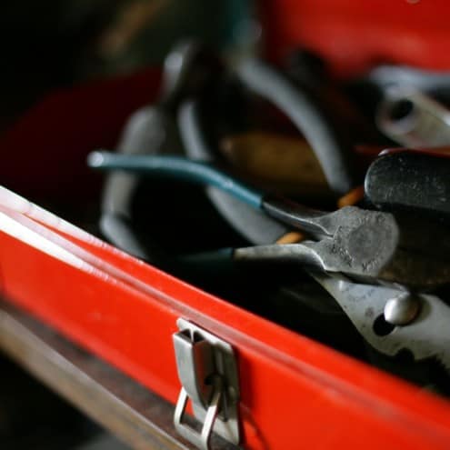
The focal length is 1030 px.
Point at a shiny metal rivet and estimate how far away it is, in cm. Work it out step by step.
Location: (402, 309)
Edge pixels: (385, 318), (418, 299)
Size in the image = √((418 − 385)² + (318 − 299)²) = 38 px
Physical size ≈ 1.4 cm
Depth = focal length × physical size / size in the image = 1030 × 1.4 / 38 = 37.9 cm
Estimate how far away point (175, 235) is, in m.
0.505
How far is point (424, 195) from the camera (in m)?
0.378
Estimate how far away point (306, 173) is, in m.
0.497
